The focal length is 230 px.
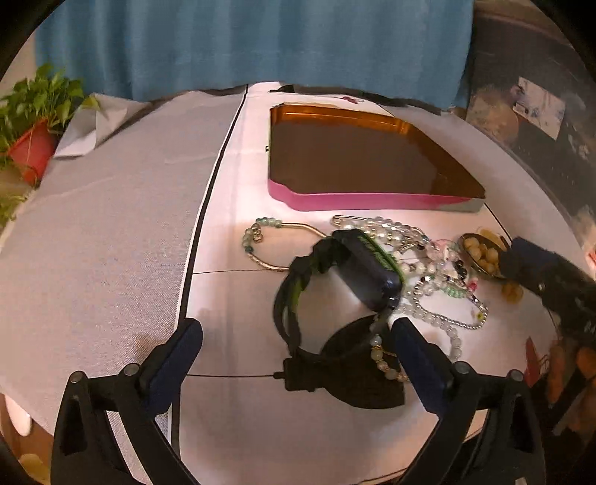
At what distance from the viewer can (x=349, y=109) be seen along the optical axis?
0.39 metres

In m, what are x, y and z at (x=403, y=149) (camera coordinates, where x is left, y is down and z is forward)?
(-0.156, -0.150, 0.283)

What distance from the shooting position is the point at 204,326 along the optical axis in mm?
119

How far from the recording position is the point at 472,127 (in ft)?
1.49

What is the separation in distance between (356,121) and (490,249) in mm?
298

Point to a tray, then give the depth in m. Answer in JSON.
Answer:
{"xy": [354, 200], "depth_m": 0.175}

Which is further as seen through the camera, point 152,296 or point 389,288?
point 152,296

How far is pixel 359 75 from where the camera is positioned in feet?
1.35

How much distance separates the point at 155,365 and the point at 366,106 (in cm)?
56.2

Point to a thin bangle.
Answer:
(276, 246)

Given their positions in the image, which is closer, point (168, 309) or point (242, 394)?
point (242, 394)

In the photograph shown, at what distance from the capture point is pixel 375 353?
0.11m

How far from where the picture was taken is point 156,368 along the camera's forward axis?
0.06m

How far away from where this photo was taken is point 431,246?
0.14m

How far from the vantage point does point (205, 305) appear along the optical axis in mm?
127

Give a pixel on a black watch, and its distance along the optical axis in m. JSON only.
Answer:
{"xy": [346, 276], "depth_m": 0.130}

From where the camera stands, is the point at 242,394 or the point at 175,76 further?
the point at 175,76

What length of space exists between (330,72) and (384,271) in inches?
20.72

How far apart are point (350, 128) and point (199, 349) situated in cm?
35.0

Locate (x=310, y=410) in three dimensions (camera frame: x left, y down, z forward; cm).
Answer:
(-0.7, 7.7, 9.3)
